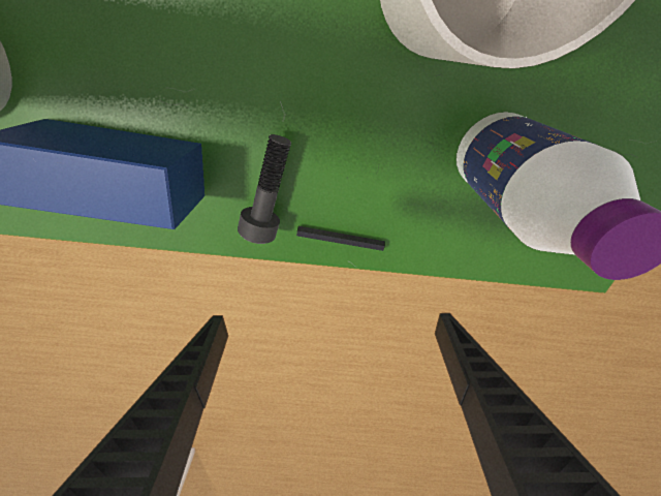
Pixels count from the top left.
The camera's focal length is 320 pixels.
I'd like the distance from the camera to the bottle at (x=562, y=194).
~5.4 in.
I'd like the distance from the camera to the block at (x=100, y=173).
~7.4 in.
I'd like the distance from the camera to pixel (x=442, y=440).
~87.5 in.
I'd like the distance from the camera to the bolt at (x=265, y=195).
~9.0 in.
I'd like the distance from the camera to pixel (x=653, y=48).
~7.6 in.
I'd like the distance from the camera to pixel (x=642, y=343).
~65.2 in.
